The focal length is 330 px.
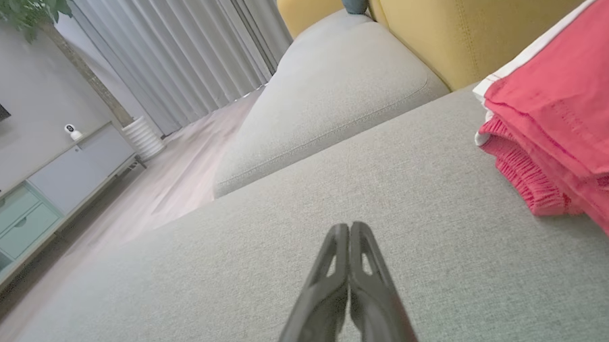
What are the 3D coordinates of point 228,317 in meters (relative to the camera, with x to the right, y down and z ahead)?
(-0.064, 0.124, 0.279)

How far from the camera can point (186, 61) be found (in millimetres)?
3931

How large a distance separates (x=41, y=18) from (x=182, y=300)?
3770 millimetres

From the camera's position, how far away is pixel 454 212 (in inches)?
9.44

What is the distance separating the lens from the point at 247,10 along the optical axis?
11.941ft

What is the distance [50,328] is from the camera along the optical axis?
0.472m

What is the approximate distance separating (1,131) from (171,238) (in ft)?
9.587

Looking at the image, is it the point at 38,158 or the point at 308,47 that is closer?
the point at 308,47

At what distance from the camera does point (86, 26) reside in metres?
3.843

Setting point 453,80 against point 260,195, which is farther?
point 453,80

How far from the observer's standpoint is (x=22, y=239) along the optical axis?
2.098 m

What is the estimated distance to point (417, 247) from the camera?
231mm

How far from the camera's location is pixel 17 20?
2.981m

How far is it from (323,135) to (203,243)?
1.127ft

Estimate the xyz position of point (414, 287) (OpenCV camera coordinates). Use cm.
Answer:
(7.2, 7.7, 20.7)

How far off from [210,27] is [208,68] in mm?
413

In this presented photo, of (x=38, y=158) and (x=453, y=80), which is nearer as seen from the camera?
(x=453, y=80)

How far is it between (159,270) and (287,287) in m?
0.223

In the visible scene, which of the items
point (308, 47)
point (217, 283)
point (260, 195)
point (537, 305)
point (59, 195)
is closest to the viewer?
point (537, 305)

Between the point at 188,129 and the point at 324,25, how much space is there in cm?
230.4

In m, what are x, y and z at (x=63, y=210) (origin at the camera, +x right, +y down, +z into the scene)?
(-1.620, 0.271, 2.397)

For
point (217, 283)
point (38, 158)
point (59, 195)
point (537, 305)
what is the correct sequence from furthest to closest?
point (38, 158), point (59, 195), point (217, 283), point (537, 305)

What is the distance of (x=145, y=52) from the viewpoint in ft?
12.890
